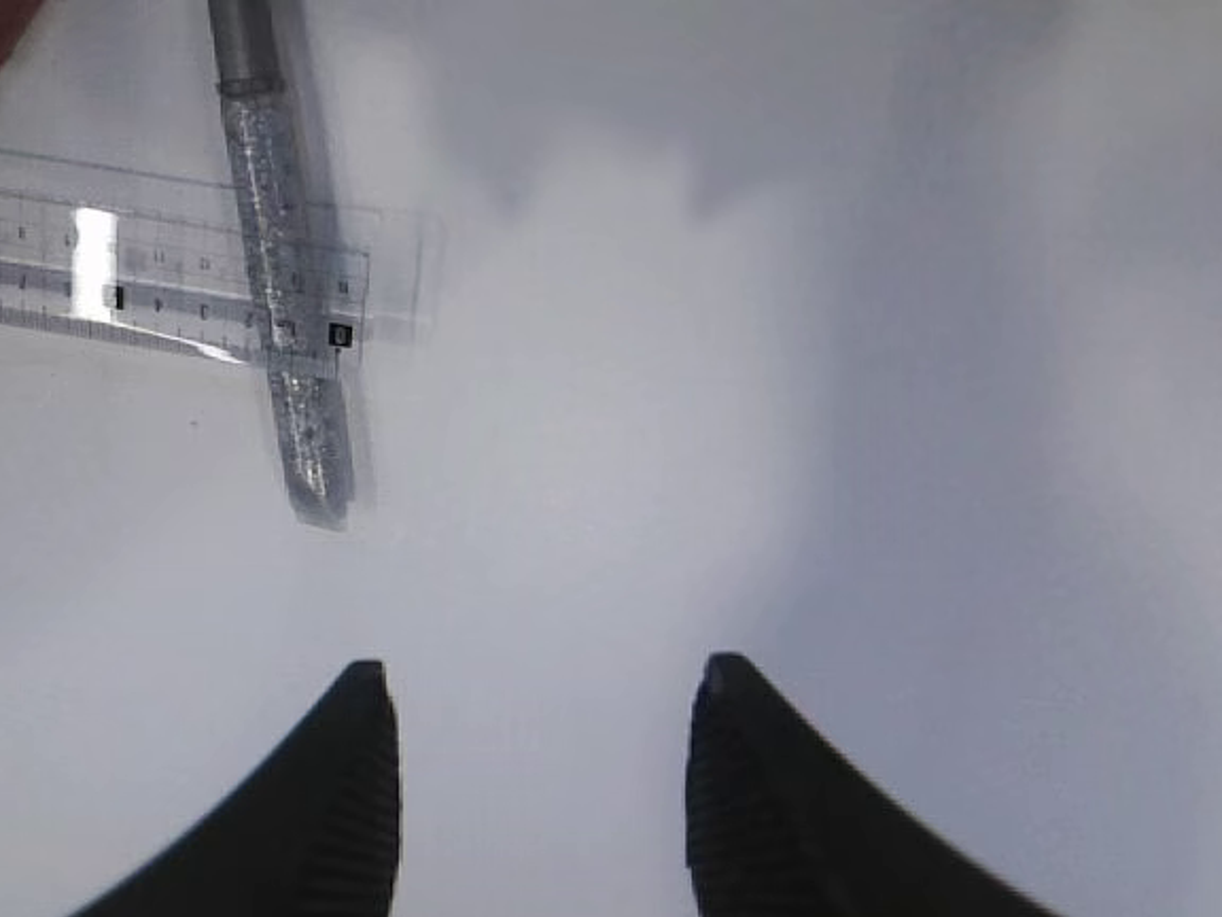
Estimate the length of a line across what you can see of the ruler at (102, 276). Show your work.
Real size ≈ 3.8 cm
Endpoints: (93, 341), (118, 171)
Size in the image = √((118 - 93)² + (341 - 171)²) = 172 px
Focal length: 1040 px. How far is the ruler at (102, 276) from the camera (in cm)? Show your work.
Distance = focal length × real size / size in the image = 1040 × 3.8 / 172 = 23.0 cm
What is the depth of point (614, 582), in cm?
25.9
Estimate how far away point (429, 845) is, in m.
0.29
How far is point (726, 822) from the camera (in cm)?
10.2
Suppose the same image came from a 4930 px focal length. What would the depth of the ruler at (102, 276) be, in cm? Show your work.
Distance = focal length × real size / size in the image = 4930 × 3.8 / 172 = 108.9 cm
